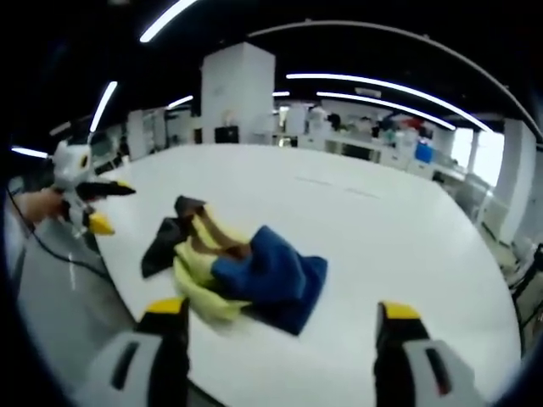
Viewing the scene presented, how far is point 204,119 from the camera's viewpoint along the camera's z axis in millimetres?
2686

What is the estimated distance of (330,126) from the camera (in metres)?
2.406

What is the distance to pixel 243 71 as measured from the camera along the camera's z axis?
2.069 m

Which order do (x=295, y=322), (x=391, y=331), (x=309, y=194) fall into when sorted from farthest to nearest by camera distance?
(x=309, y=194) > (x=295, y=322) > (x=391, y=331)

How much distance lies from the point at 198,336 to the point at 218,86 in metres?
3.396

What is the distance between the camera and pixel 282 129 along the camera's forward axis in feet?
8.304

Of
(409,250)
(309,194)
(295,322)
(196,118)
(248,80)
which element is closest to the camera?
(295,322)

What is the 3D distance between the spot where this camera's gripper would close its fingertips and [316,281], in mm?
95

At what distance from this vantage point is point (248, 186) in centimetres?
51.2

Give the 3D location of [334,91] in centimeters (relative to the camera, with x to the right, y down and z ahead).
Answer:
(191.7, -452.4, 480.9)

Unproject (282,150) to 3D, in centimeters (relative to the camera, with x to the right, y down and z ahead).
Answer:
(1.4, -45.0, 108.9)

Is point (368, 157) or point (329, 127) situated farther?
point (368, 157)

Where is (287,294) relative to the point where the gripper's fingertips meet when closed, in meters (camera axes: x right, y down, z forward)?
(-0.004, 0.016, 0.032)

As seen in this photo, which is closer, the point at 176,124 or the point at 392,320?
the point at 392,320

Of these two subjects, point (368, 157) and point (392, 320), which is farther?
point (368, 157)

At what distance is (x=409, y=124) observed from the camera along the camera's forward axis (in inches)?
185.07

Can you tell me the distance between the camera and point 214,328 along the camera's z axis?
6.29 inches

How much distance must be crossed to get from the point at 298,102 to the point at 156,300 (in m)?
6.565

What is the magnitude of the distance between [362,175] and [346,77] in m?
4.728

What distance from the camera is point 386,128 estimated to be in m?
4.587

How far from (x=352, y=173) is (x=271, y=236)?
2.036 ft

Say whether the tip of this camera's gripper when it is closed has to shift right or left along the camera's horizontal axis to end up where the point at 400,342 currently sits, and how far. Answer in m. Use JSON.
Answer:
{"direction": "right", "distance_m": 0.045}

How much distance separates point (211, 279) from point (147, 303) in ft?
0.370

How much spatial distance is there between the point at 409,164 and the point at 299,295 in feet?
8.134

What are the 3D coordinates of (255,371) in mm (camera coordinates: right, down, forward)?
(-23, 144, 122)

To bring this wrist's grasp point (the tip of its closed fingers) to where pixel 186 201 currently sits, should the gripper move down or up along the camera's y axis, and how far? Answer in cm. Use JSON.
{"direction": "up", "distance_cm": 9.0}

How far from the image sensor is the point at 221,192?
47.2cm
